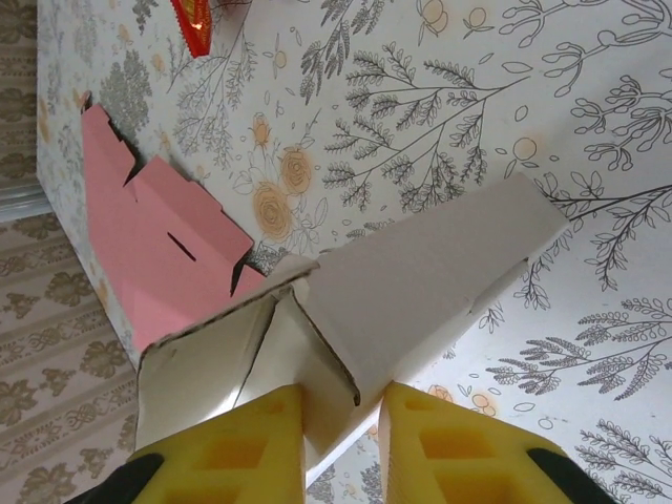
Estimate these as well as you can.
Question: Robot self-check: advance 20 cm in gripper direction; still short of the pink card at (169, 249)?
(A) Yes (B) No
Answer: (A) Yes

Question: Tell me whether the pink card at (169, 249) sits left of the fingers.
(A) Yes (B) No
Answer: (A) Yes

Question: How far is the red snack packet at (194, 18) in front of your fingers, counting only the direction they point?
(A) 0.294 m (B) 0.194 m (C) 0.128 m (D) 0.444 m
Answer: (B) 0.194 m

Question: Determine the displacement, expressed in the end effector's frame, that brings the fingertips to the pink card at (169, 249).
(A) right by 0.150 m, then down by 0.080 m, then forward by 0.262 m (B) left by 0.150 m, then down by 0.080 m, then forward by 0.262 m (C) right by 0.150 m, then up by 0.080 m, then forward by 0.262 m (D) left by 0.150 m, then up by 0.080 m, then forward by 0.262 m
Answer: (B) left by 0.150 m, then down by 0.080 m, then forward by 0.262 m

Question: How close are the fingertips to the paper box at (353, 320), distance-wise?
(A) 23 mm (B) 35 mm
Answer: (A) 23 mm

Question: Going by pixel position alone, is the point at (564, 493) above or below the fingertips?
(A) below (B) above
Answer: (A) below

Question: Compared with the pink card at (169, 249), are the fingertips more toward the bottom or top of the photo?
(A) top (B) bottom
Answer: (B) bottom

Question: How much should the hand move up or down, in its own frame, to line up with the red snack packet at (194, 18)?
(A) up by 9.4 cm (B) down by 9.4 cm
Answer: (A) up by 9.4 cm

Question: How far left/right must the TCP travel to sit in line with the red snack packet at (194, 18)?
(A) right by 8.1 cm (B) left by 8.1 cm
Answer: (B) left by 8.1 cm

